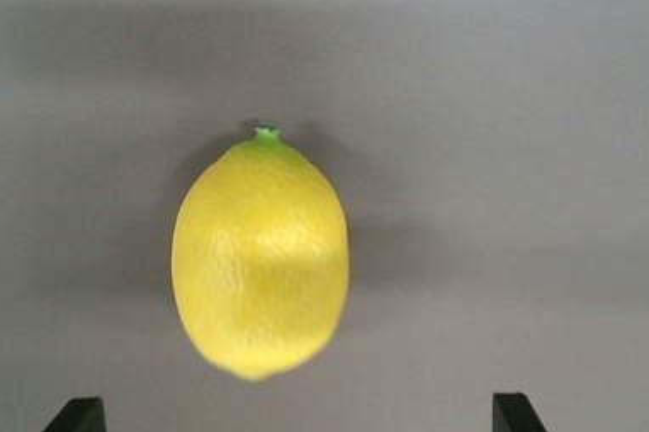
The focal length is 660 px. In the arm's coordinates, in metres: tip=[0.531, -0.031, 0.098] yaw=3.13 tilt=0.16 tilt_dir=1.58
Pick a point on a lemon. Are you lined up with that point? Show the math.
Lemon: pixel (262, 255)
Going straight down, the gripper lands at: (308, 300)
Offset right in the image ~ -0.014 m
Offset up in the image ~ 0.017 m
Image right, in the arm's axes = (cos(yaw), sin(yaw)) = (cos(3.13), sin(3.13)) = (-1.000, 0.012)
Image up, in the arm's axes = (-sin(yaw), cos(yaw)) = (-0.012, -1.000)
Move = offset right * image right + offset up * image up = -0.014 * (-1.000, 0.012) + 0.017 * (-0.012, -1.000) = (0.014, -0.017) m
New position = tip + move = (0.531, -0.031) + (0.014, -0.017) = (0.545, -0.048) m
Length of the move = sqrt(0.014**2 + (-0.017)**2) = 0.022 m
Lined up (within 0.02 m)? 0.022 >= 0.02, so no
